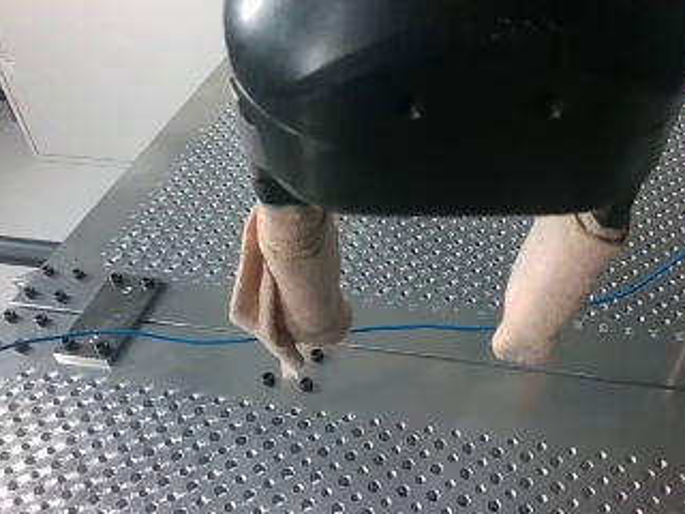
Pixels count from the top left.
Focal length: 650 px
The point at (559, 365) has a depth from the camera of 49.7 cm.
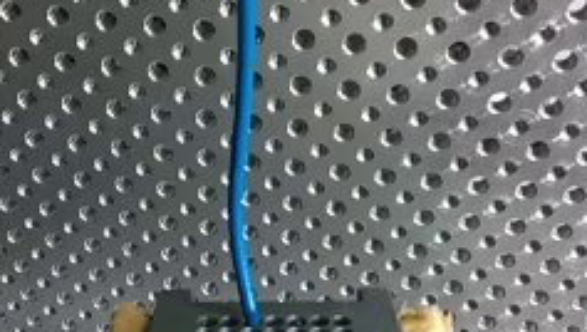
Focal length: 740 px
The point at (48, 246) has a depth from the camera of 37.5 cm.
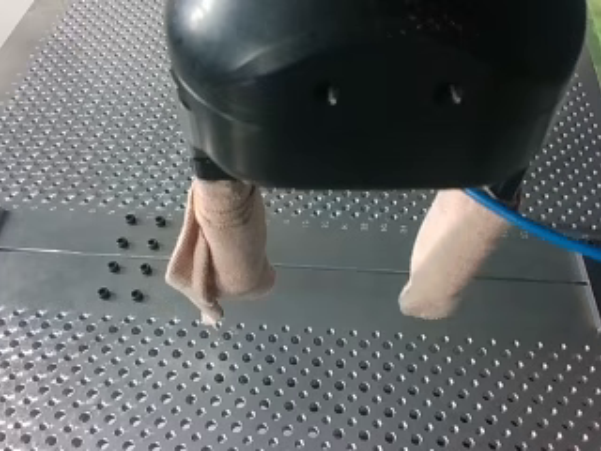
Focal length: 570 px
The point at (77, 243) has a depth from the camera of 56.5 cm.
